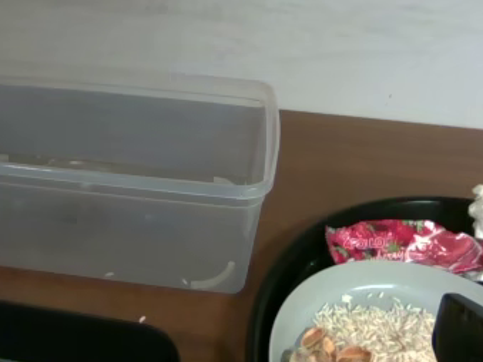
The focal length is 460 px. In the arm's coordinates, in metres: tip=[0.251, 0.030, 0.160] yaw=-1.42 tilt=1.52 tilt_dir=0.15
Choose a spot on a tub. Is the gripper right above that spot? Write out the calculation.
Tub: pixel (56, 171)
Where the gripper would land: below the image
Offset right in the image ≈ -0.093 m
Offset up in the image ≈ 0.177 m
Image right, in the arm's axes = (cos(yaw), sin(yaw)) = (cos(-1.42), sin(-1.42)) = (0.150, -0.989)
Image up, in the arm's axes = (-sin(yaw), cos(yaw)) = (0.989, 0.150)
Move = offset right * image right + offset up * image up = -0.093 * (0.150, -0.989) + 0.177 * (0.989, 0.150) = (0.161, 0.119) m
Target = tip + move = (0.251, 0.030) + (0.161, 0.119) = (0.412, 0.149) m
Length of the move = sqrt(0.161^2 + 0.119^2) = 0.200 m
Lined up (within 0.02 m)? 0.200 >= 0.02, so no
